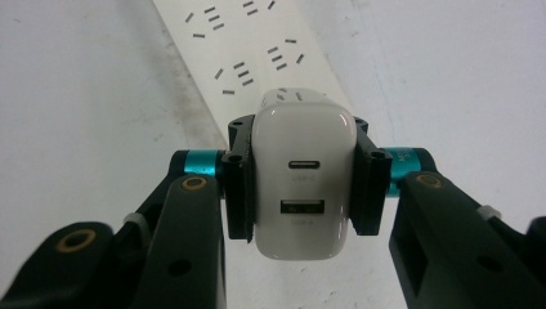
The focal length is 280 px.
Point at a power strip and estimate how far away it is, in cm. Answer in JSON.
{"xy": [251, 53], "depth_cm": 18.5}
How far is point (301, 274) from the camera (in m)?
0.20
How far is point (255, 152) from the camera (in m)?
0.09
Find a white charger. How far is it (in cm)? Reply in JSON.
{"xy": [304, 128], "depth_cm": 9.0}
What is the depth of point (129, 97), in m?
0.20
